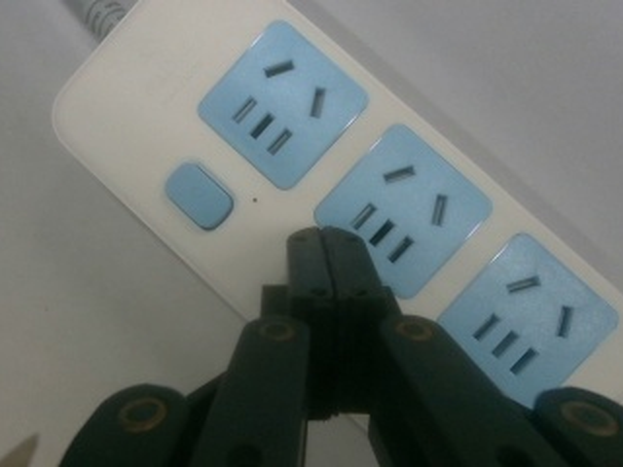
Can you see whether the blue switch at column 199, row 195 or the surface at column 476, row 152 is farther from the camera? the surface at column 476, row 152
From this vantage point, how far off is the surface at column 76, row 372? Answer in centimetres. 14.1cm
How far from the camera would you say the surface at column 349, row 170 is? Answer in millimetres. 112mm
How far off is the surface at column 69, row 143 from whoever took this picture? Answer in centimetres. 11.3cm
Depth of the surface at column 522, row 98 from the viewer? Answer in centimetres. 14.2cm
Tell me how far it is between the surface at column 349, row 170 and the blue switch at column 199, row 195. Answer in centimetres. 4.0cm
